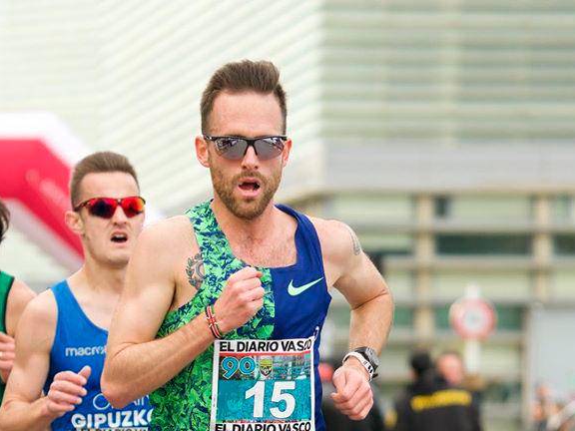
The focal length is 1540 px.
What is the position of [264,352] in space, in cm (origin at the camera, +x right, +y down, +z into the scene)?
(-6, 36, 404)

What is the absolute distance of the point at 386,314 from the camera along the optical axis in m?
4.55

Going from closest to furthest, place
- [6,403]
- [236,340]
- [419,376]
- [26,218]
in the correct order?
[236,340]
[6,403]
[419,376]
[26,218]

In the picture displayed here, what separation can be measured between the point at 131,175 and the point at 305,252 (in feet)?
7.25

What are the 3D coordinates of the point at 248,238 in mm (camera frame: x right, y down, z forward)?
(-106, 63, 4137)

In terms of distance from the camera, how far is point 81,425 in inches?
223

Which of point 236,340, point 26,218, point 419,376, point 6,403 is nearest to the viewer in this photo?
point 236,340

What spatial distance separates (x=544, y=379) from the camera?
51.1 m

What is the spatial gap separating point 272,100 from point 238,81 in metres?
0.11

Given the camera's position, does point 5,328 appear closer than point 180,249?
No

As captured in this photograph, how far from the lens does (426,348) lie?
13.9 metres

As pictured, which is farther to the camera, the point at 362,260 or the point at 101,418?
the point at 101,418

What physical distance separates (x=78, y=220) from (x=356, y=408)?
2.54 meters

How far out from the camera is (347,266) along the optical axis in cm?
441

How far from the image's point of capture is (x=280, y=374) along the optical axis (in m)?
4.07

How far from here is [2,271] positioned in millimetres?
6467

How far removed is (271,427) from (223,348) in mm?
249

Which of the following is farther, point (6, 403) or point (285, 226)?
point (6, 403)

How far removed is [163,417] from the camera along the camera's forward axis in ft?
13.4

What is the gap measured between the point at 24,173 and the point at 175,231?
582 inches

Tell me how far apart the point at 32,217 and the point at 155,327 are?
15580 mm

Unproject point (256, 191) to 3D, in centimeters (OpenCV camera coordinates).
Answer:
(-8, -6, 406)

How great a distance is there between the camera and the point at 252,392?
406 cm
